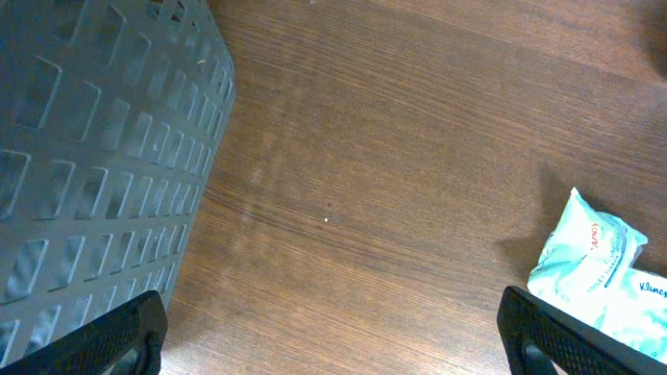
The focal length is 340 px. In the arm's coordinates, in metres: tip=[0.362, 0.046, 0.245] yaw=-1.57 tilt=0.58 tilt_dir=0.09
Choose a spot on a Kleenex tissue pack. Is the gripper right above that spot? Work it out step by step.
Kleenex tissue pack: at (585, 280)
Where the gripper would land: (347, 251)
Gap right in the picture ≈ 0.213 m
Gap up in the picture ≈ -0.020 m
Picture right, in the arm's axes = (cos(yaw), sin(yaw)) = (cos(-1.57), sin(-1.57)) = (0.001, -1.000)
Picture up, in the arm's axes = (-sin(yaw), cos(yaw)) = (1.000, 0.001)
Move = gap right × picture right + gap up × picture up = 0.213 × (0.001, -1.000) + (-0.020) × (1.000, 0.001) = (-0.020, -0.213) m
Goal = tip + move = (0.362, 0.046) + (-0.020, -0.213) = (0.342, -0.167) m
Distance to move = √((-0.020)² + (-0.213)²) = 0.214 m
Lined up (within 0.02 m)? 0.214 ≥ 0.02, so no
